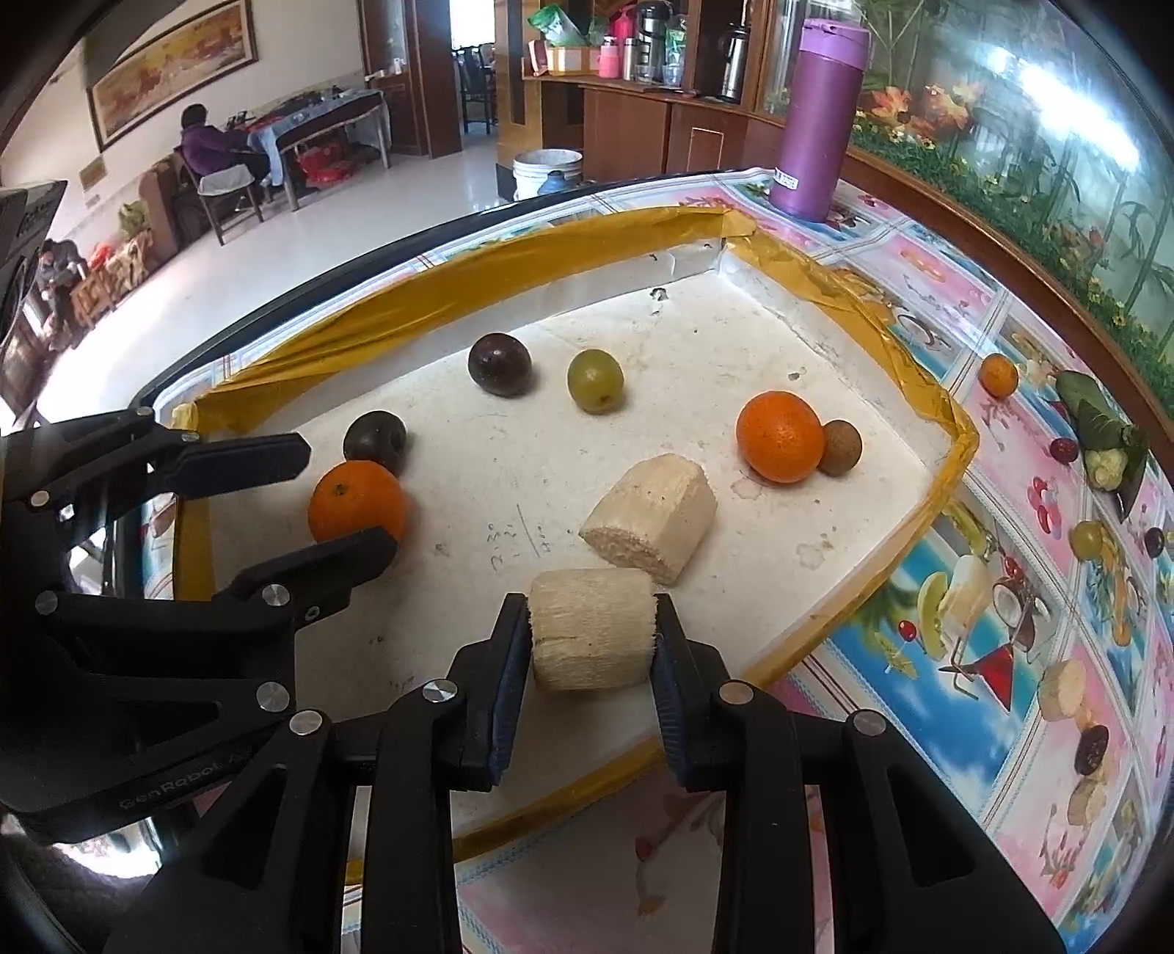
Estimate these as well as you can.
A grasp on the plum requires a jaw opening of about 3 cm.
The grape is approximately 2 cm in width.
From the viewpoint of this photo, the brown longan is 16 cm away.
